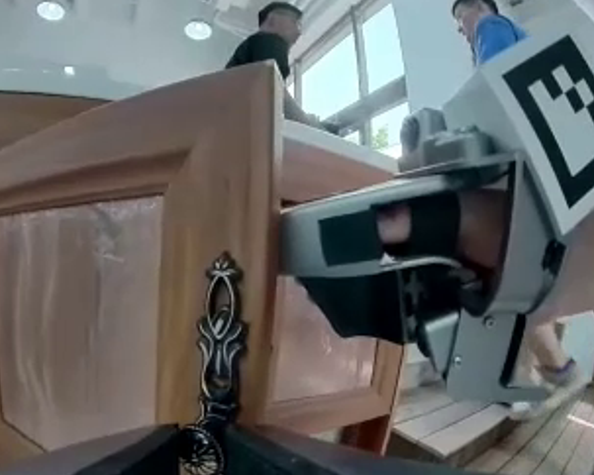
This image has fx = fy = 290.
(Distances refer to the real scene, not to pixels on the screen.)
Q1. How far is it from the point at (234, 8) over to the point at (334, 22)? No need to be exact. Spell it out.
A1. seven feet

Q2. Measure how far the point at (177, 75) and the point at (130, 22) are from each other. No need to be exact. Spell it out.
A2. six feet

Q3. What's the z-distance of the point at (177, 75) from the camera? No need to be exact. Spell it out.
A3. twenty-two feet

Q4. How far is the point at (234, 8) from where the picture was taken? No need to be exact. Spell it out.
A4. nineteen feet

